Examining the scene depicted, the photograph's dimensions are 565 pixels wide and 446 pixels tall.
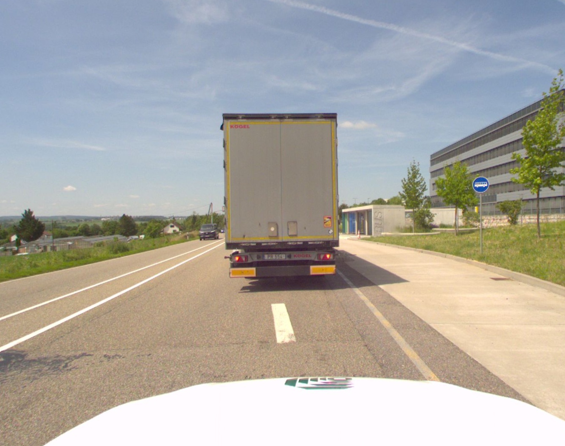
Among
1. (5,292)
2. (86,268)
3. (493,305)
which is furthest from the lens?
(86,268)

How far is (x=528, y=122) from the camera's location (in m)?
15.5

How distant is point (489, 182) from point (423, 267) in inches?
179

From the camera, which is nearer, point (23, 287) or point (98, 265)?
point (23, 287)

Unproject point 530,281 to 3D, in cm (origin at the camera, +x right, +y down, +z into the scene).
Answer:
(596, 138, 944)

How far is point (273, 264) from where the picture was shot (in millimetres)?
10259

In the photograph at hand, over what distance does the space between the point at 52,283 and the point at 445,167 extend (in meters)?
21.9

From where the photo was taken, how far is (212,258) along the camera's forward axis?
19.7 m

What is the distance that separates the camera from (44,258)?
2172 cm

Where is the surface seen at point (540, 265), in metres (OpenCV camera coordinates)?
(6.70, 1.08, 10.16)

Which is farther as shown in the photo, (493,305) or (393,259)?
(393,259)

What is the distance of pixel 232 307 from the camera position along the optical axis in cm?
774

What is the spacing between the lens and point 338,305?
7561mm

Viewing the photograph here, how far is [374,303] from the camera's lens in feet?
24.5

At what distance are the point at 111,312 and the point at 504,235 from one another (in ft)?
56.7

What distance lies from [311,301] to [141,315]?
9.97ft

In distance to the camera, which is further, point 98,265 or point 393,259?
point 98,265

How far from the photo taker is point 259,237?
358 inches

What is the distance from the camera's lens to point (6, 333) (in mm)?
6539

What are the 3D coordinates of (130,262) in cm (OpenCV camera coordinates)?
(-709, 184, 2008)

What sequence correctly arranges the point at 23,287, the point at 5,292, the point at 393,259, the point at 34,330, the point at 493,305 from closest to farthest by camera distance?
the point at 34,330
the point at 493,305
the point at 5,292
the point at 23,287
the point at 393,259

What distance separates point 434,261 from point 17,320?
1275cm

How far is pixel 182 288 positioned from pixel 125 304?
6.56ft
